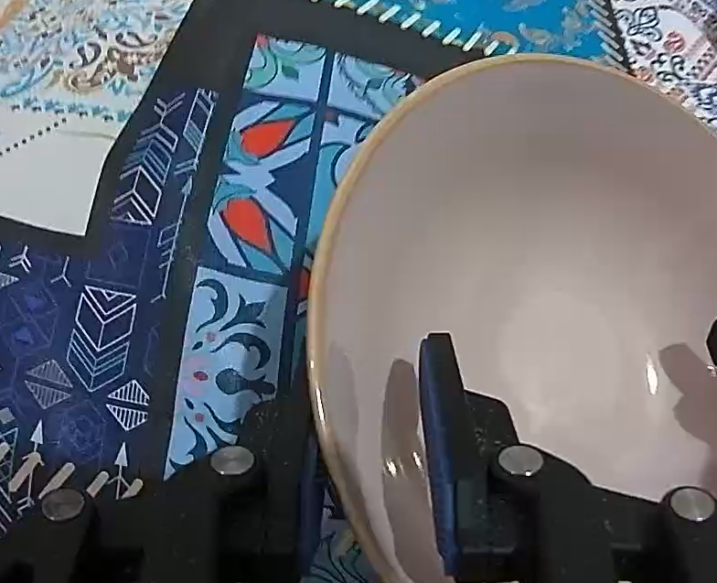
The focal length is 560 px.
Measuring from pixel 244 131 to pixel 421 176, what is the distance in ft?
0.28

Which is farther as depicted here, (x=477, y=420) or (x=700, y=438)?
(x=700, y=438)

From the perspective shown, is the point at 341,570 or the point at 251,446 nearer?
the point at 251,446

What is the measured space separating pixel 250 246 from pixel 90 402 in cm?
6.4

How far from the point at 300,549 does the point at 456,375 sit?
0.138 ft

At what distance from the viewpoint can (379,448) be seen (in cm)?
9.7

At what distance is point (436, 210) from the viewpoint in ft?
0.39

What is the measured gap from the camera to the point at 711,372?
0.14 metres

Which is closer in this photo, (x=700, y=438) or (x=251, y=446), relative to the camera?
(x=251, y=446)

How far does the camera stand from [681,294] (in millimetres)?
141

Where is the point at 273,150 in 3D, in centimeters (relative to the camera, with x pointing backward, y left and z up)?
(-17.5, 2.7, 4.5)

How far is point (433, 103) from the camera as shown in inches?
4.28

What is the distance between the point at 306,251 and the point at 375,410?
7.7 cm

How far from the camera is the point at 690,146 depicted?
0.13 metres

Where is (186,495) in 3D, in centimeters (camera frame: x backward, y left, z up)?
(-7.2, 2.4, -2.9)

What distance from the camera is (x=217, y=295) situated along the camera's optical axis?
0.507 ft

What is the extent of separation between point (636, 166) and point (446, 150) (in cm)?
5.9

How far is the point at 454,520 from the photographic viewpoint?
0.07 meters

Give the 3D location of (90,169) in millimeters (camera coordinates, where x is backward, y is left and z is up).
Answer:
(-159, 84, 36)

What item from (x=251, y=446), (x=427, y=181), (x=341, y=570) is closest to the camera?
(x=251, y=446)

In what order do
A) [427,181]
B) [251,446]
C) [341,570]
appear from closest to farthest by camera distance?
[251,446] → [427,181] → [341,570]

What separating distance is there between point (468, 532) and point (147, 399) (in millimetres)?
101

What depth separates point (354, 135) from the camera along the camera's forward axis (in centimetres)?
18.5
